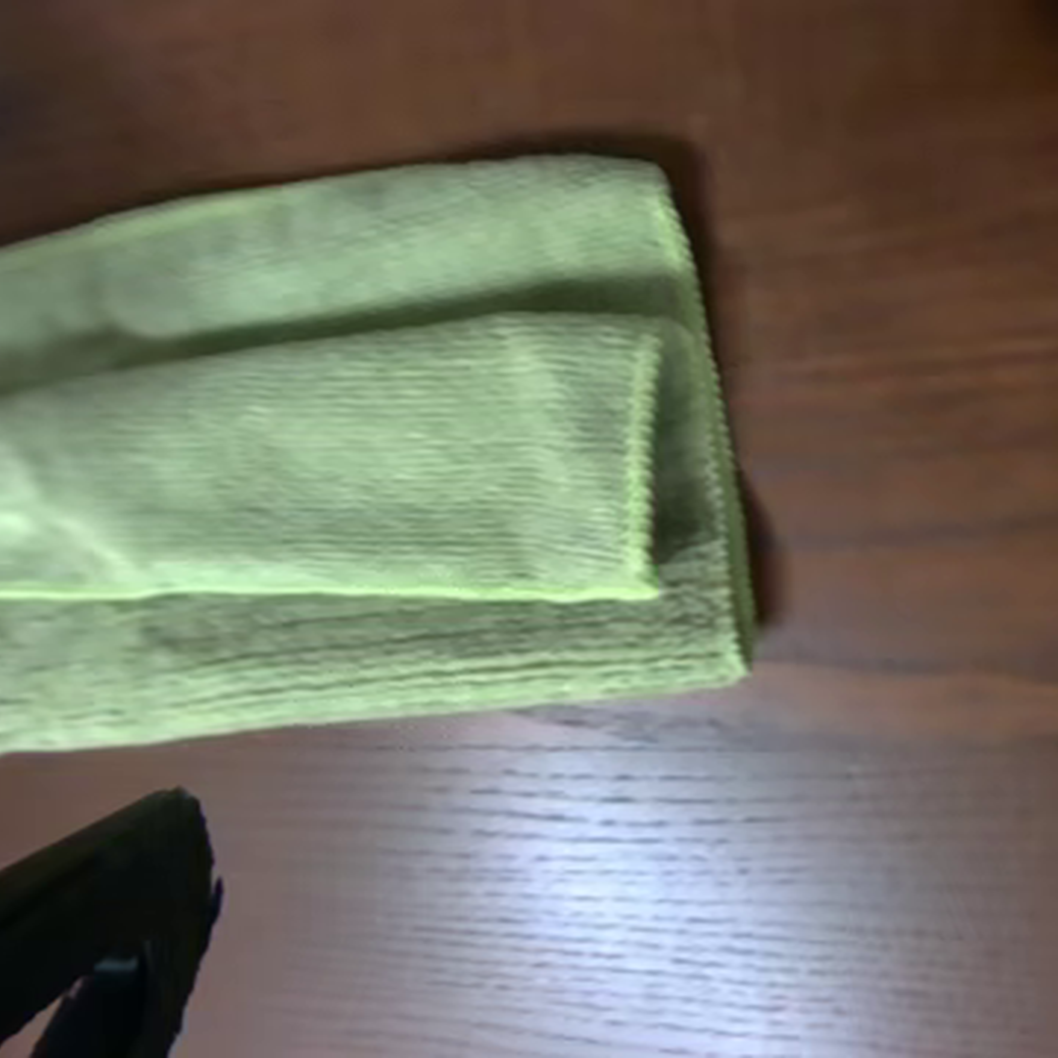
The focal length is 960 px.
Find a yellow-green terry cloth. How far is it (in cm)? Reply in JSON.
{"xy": [283, 471], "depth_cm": 21.7}
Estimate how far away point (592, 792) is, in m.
0.234
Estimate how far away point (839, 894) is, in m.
0.221
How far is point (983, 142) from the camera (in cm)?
18.9
